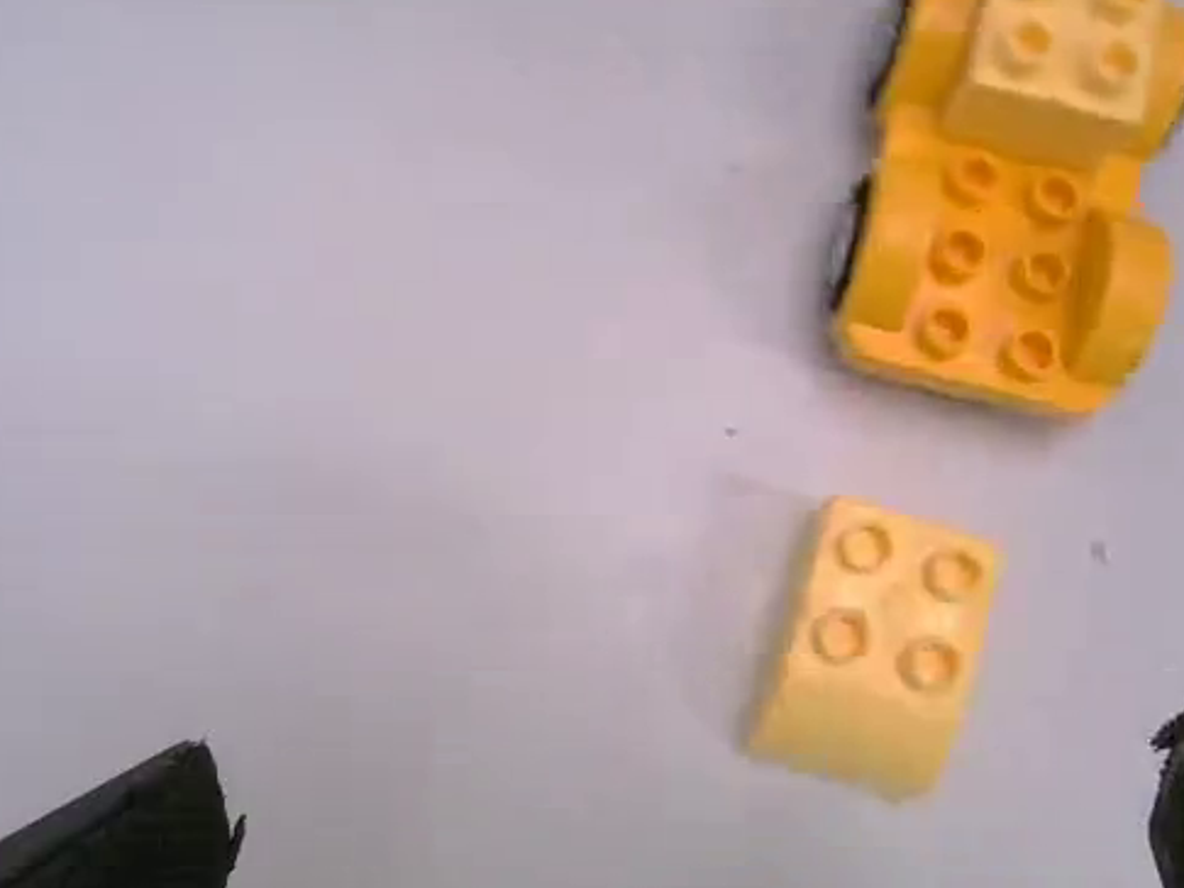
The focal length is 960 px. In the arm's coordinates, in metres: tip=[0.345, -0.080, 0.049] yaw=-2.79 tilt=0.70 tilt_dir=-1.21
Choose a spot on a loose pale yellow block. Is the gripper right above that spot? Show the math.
Loose pale yellow block: pixel (877, 645)
Where the gripper would land: (695, 739)
Offset right in the image ≈ 0.031 m
Offset up in the image ≈ 0.017 m
Image right, in the arm's axes = (cos(yaw), sin(yaw)) = (cos(-2.79), sin(-2.79)) = (-0.939, -0.344)
Image up, in the arm's axes = (-sin(yaw), cos(yaw)) = (0.344, -0.939)
Move = offset right × image right + offset up × image up = 0.031 × (-0.939, -0.344) + 0.017 × (0.344, -0.939) = (-0.023, -0.027) m
Goal = tip + move = (0.345, -0.080) + (-0.023, -0.027) = (0.322, -0.107) m
Distance to move = √((-0.023)² + (-0.027)²) = 0.035 m
Lined up (within 0.02 m)? 0.035 ≥ 0.02, so no
